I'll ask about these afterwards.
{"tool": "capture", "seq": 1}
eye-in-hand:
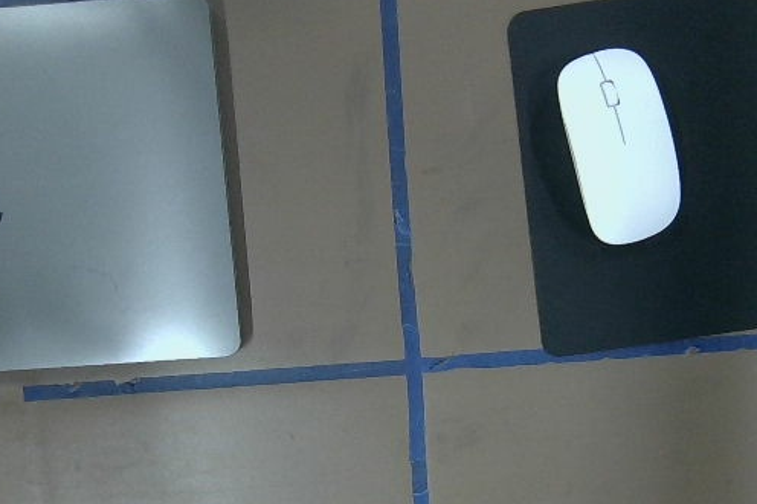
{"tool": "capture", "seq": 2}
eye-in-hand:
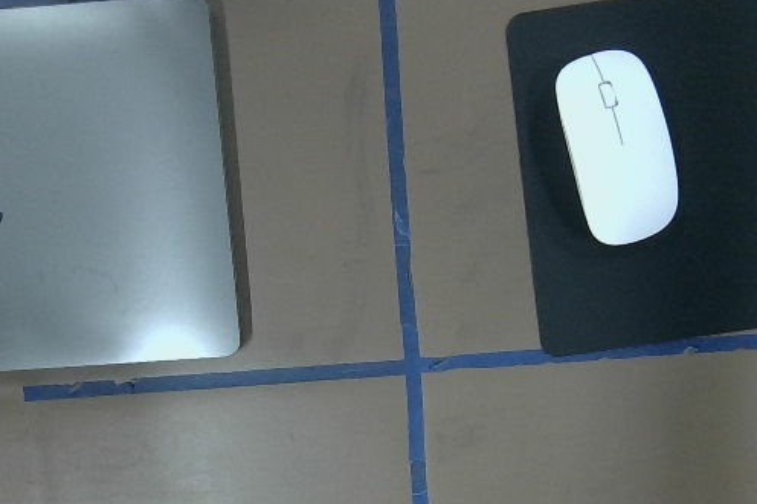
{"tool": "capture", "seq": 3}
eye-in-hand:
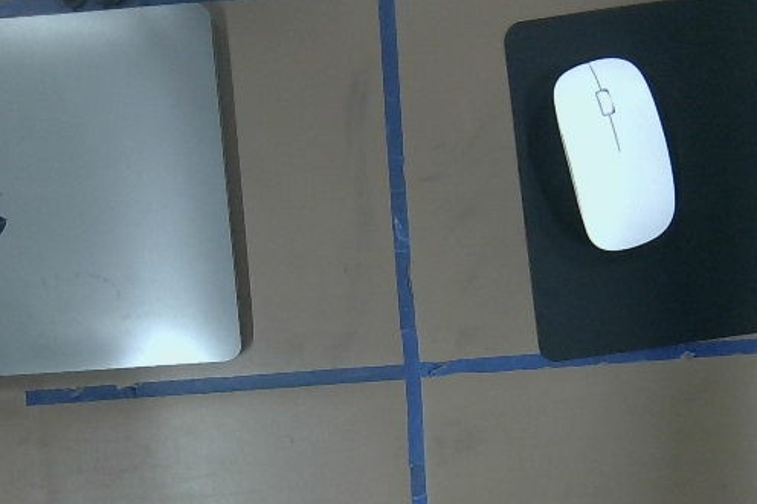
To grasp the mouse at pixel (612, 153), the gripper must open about 5.9 cm.
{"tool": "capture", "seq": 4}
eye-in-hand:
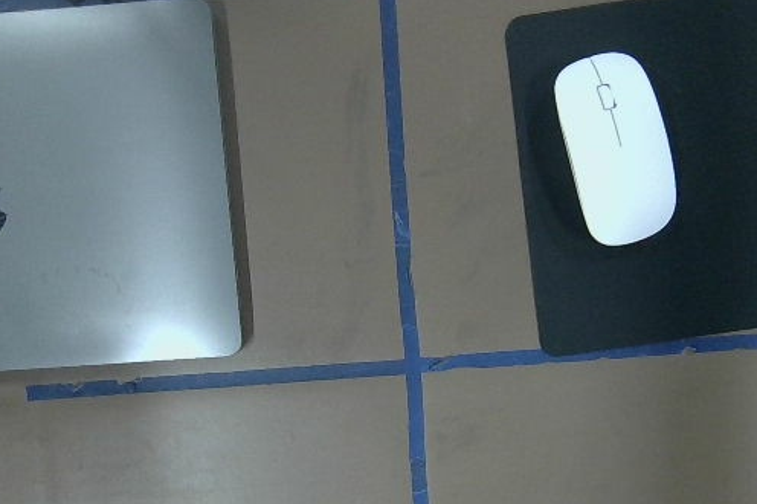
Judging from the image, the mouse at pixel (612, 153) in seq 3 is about 11.3 cm long.
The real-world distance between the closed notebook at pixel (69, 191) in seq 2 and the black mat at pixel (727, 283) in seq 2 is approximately 41.2 cm.
